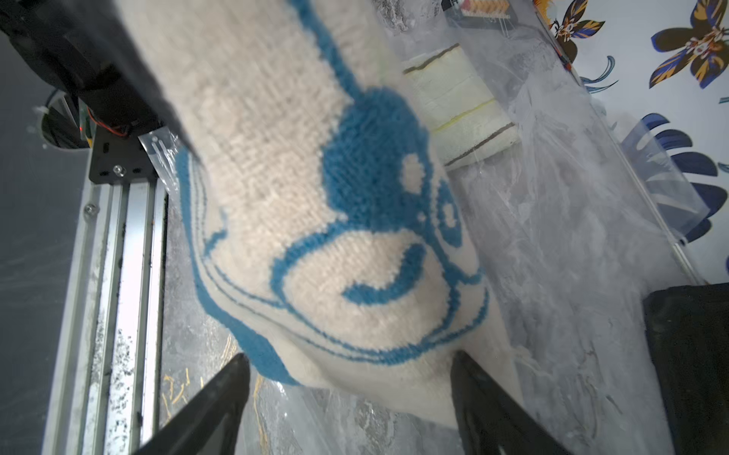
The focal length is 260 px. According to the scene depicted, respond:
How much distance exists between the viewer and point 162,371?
0.255 meters

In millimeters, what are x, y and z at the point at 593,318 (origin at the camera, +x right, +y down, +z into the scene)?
(318, 118, 341)

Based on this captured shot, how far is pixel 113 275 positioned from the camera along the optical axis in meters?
0.277

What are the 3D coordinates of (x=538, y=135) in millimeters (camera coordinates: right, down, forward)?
(315, -143, 439)

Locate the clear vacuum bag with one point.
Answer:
(553, 243)

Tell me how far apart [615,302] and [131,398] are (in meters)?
0.586

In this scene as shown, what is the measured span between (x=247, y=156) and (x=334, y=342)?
0.200 ft

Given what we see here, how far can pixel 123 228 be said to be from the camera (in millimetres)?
297

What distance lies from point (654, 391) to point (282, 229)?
1.671 feet

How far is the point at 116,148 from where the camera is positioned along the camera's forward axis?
314 millimetres

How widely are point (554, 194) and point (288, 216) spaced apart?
1.558ft

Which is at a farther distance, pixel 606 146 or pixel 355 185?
pixel 606 146

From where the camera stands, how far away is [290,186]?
0.194 feet

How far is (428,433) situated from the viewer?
26.9cm

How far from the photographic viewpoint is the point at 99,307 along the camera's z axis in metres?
0.264

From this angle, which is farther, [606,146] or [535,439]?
[606,146]

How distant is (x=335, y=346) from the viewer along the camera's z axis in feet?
0.284

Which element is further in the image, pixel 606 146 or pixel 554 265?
pixel 606 146
